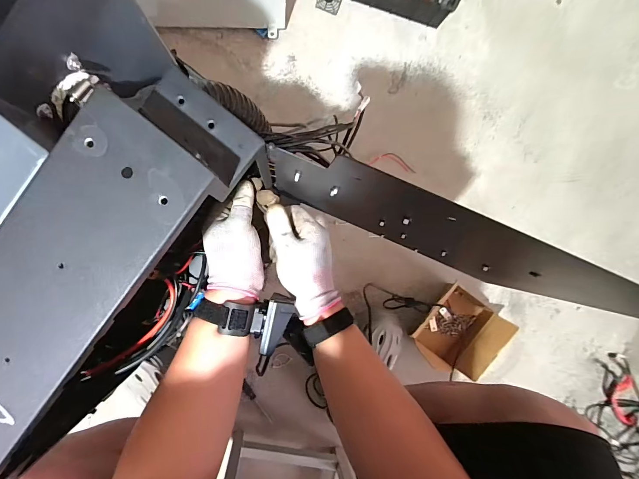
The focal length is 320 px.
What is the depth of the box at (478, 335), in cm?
74.4
